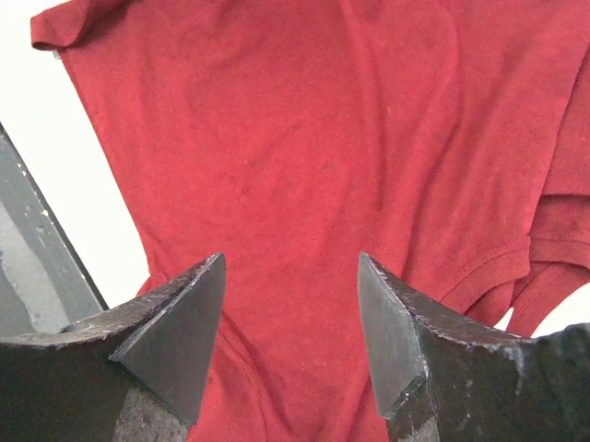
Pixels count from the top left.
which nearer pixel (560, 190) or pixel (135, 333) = pixel (135, 333)
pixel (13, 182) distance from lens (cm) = 36.7
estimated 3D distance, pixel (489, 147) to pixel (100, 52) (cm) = 38.9
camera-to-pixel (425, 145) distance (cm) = 30.6
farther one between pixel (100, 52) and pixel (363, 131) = pixel (100, 52)
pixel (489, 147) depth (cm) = 29.9
